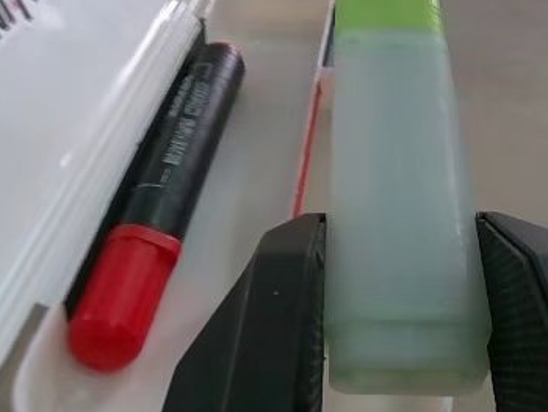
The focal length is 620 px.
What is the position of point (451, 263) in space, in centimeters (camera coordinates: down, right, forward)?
(0.8, 2.6, 8.7)

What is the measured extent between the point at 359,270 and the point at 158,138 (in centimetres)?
10.5

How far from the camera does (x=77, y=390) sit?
14.3 cm

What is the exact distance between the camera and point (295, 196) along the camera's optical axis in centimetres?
18.9

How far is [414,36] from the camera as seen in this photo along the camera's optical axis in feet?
0.401

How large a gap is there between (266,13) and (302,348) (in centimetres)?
20.4

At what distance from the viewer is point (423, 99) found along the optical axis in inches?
4.35

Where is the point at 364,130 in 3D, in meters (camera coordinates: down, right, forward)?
(-0.013, 0.016, 0.108)

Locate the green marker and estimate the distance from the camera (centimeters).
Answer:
(395,171), 10.0 centimeters

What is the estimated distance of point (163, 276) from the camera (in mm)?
153

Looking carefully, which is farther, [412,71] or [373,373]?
[412,71]

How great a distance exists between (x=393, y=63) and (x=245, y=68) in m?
0.107

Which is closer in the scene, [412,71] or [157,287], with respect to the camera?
[412,71]

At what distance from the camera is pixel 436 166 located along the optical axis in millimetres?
99

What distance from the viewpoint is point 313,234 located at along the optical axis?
87 millimetres

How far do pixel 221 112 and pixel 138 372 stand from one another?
8.4 cm

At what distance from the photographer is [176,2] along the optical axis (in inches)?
9.23

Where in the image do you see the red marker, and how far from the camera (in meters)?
(158, 212), 0.161 meters

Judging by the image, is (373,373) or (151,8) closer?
(373,373)
